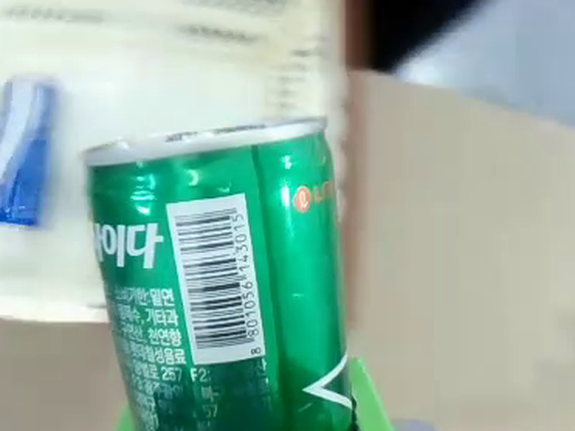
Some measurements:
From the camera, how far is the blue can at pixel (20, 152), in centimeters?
Estimated at 46.9 cm.
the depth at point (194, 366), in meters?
Estimated at 0.099 m.
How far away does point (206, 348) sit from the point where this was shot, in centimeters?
It's 9.8 cm away.
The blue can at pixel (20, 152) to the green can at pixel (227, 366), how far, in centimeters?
Just about 44.4 cm.
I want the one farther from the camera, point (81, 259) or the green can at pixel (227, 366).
point (81, 259)
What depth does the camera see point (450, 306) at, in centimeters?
Its depth is about 62.1 cm.
